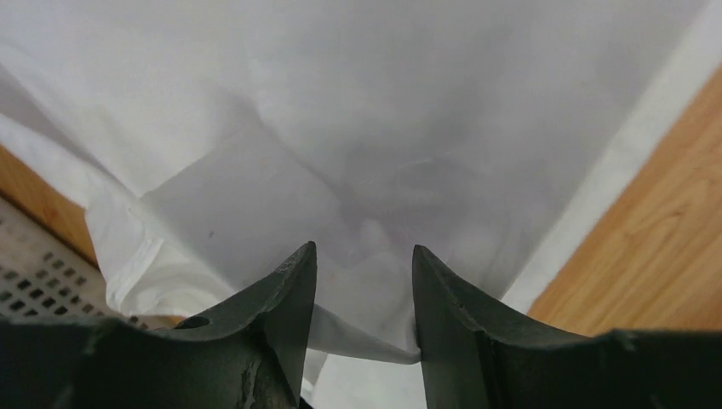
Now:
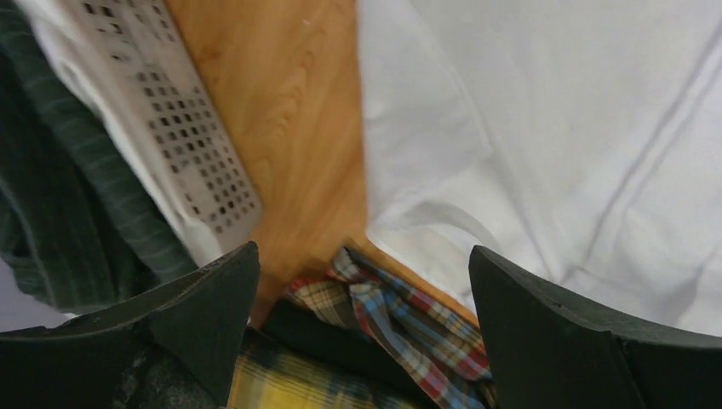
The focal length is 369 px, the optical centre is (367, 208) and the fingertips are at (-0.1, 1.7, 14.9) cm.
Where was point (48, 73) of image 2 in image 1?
out of view
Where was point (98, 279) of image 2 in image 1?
out of view
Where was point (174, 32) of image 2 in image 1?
[3, 204]
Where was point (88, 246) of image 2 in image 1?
out of view
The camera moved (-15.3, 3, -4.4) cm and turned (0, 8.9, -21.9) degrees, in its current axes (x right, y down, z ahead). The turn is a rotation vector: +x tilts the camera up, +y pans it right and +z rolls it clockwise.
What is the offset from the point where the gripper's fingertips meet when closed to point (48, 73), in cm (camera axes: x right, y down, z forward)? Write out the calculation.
Match in image 1: out of view, so can't triangulate
Depth by eye ≈ 18.2 cm
Right of the camera ≈ -16.0 cm
Down from the camera ≈ -6.7 cm
Offset = (right, down, depth) - fingertips = (-16.0, -6.7, 18.2) - (-0.1, 1.7, 14.9) = (-15.9, -8.4, 3.3) cm
If I closed now, would that point be between the fingertips? no
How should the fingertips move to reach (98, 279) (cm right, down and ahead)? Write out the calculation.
Match in image 1: out of view, so can't triangulate
Depth by eye ≈ 24.8 cm
Right of the camera ≈ -18.4 cm
Down from the camera ≈ 4.9 cm
Offset = (right, down, depth) - fingertips = (-18.4, 4.9, 24.8) - (-0.1, 1.7, 14.9) = (-18.3, 3.2, 9.9) cm
If I closed now, would that point be between the fingertips? no
